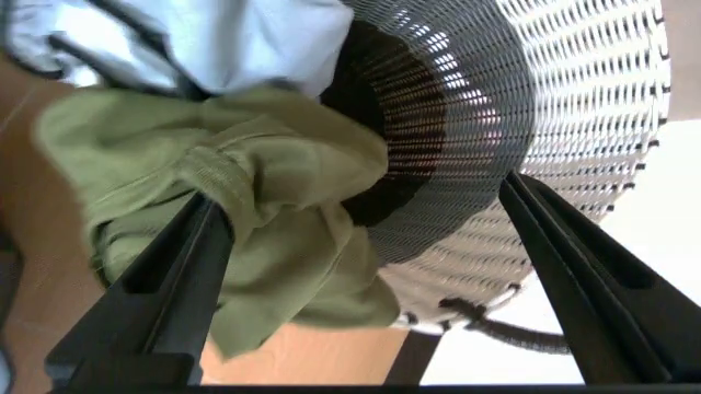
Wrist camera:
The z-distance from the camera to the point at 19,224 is 48 centimetres.
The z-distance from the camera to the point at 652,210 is 56 centimetres.
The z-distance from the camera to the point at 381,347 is 84 centimetres.
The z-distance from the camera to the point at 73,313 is 52 centimetres.
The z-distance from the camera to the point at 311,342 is 73 centimetres.
